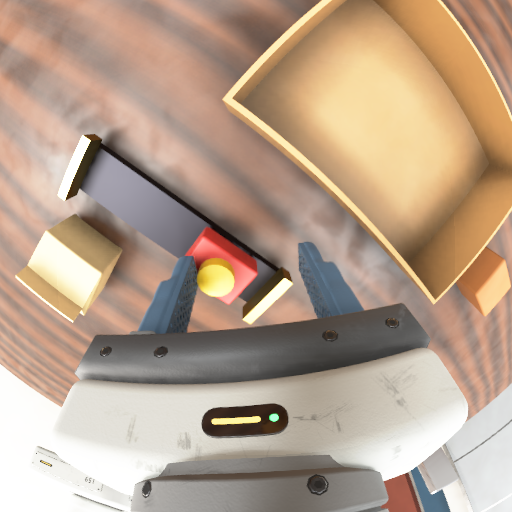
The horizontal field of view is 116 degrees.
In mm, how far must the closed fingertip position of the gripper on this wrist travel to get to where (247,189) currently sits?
51

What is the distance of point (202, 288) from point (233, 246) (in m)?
0.037

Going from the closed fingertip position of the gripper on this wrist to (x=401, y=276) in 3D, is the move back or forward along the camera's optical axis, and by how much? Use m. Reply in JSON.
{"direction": "forward", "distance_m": 0.049}

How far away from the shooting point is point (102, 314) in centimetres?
21.8

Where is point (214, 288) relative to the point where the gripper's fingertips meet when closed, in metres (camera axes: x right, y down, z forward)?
(-0.020, 0.016, -0.007)

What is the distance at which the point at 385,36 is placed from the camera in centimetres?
11.6

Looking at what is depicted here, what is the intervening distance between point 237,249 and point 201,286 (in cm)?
3.7

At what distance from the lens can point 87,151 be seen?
13.0 cm

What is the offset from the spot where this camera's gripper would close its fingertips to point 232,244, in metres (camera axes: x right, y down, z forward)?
(-0.011, -0.012, 0.013)

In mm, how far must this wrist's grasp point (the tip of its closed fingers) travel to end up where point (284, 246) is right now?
42

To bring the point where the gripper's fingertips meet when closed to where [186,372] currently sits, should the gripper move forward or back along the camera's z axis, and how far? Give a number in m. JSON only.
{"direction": "back", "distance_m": 0.102}

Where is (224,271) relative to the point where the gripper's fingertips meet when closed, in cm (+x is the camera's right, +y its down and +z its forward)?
(-1.4, 0.5, -0.9)

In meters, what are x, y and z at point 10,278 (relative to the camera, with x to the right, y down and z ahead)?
(-0.284, 0.026, 0.195)

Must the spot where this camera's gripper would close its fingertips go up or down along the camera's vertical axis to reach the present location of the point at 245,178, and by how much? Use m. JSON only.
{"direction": "up", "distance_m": 0.057}

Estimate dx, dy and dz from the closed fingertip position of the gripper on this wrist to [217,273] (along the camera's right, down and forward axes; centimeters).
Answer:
(-1.8, 0.7, -1.0)

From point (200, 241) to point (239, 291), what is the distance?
0.146ft

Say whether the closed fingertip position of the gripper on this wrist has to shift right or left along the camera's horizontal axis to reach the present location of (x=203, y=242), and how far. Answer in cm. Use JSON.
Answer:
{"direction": "left", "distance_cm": 2.7}

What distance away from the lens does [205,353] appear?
0.068 metres

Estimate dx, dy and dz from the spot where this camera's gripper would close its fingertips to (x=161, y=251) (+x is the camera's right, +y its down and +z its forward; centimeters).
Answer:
(-6.9, -0.8, 2.6)

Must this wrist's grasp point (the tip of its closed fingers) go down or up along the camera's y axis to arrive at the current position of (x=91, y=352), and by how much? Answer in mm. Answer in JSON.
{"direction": "down", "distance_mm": 28}
